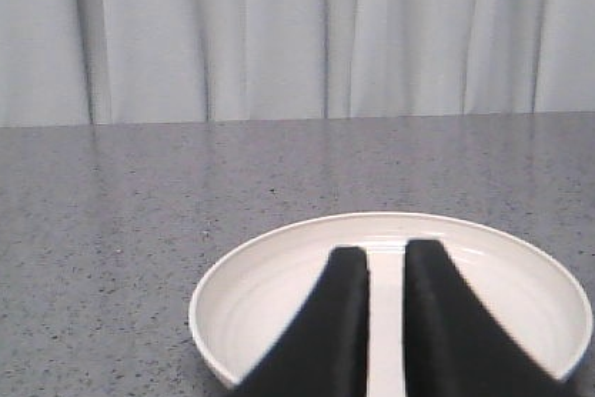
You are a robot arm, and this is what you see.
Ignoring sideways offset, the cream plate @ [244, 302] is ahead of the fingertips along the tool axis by 22 cm.
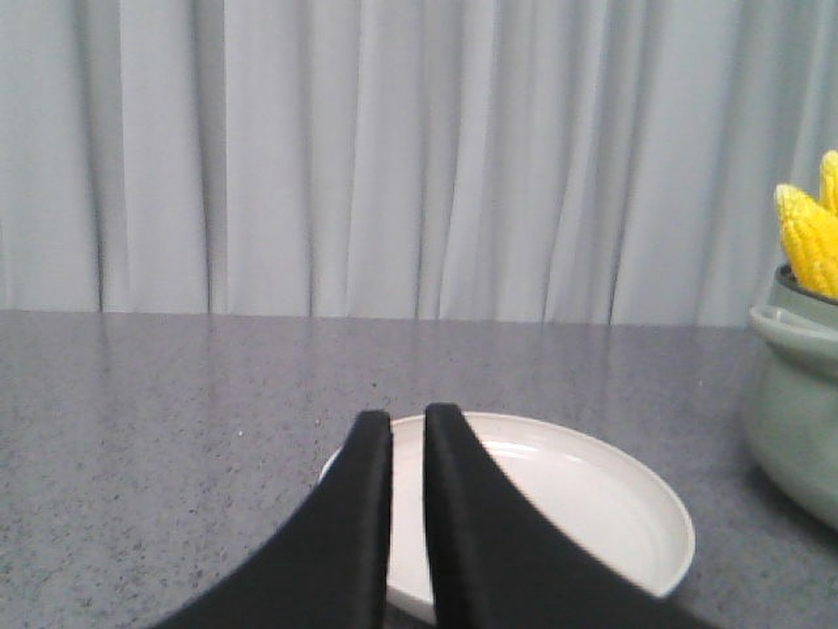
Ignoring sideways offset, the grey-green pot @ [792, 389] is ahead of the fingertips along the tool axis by 23 cm.
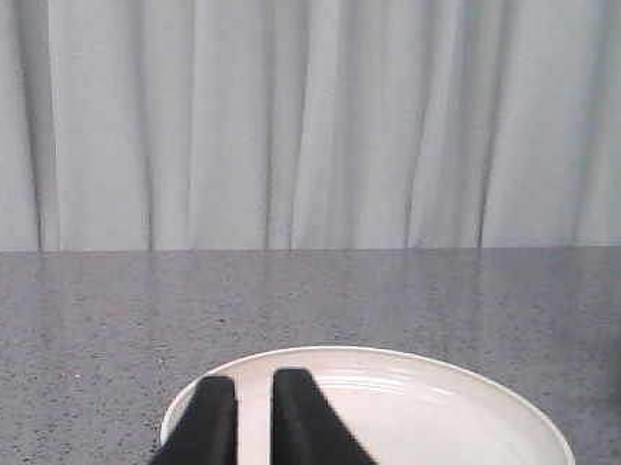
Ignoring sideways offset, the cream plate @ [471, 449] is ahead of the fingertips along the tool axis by 21 cm.
